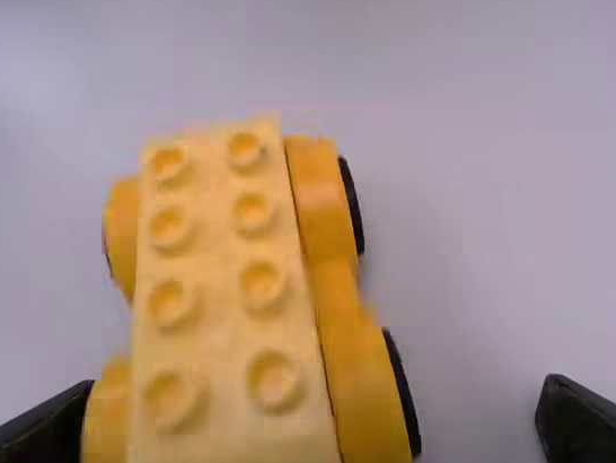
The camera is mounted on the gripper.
Depth reading at the pale studded block located at x=214, y=349?
[1] 11.4 inches
[2] 4.6 inches
[3] 7.2 inches
[4] 2.9 inches
4

dist the pale studded block located at x=214, y=349 to the spot at pixel x=481, y=294?
[1] 2.9 inches
[2] 8.0 inches
[3] 4.8 inches
[4] 13.5 inches
1

How far does the spot at pixel x=483, y=243 lie from the point of view of this shot?
[1] 9.4 inches
[2] 1.2 inches
[3] 2.4 inches
[4] 4.8 inches
4

Which is nearer in depth, the spot at pixel x=481, y=294 or the spot at pixel x=272, y=55?
[1] the spot at pixel x=272, y=55
[2] the spot at pixel x=481, y=294
2

What distance is there between the spot at pixel x=483, y=243 and the spot at pixel x=272, y=55?
[1] 2.1 inches
[2] 4.3 inches
2

Give me the range from the camera to the spot at pixel x=510, y=29.
[1] 6.6 inches
[2] 11.9 inches
1

